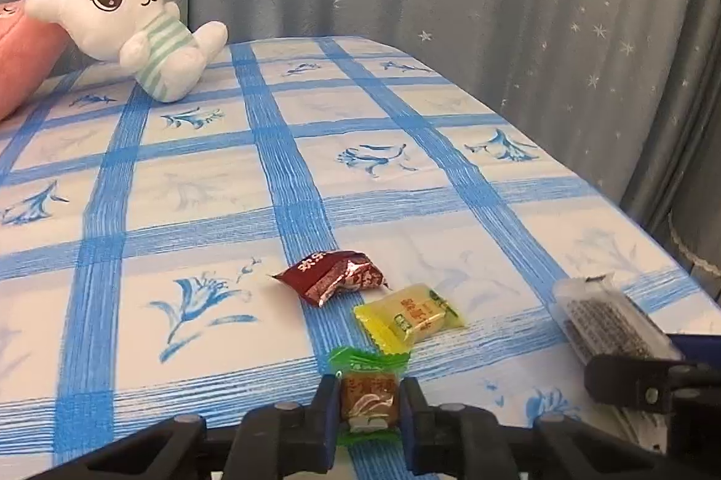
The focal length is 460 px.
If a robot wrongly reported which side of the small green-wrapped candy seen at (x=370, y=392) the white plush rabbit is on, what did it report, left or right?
right

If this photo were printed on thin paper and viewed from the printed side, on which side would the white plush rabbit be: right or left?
left

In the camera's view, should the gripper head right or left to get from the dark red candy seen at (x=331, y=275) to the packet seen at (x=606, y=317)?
right

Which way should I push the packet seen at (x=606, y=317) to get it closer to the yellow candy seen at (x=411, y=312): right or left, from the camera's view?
left

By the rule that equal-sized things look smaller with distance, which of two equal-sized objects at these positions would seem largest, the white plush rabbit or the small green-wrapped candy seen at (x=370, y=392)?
the small green-wrapped candy

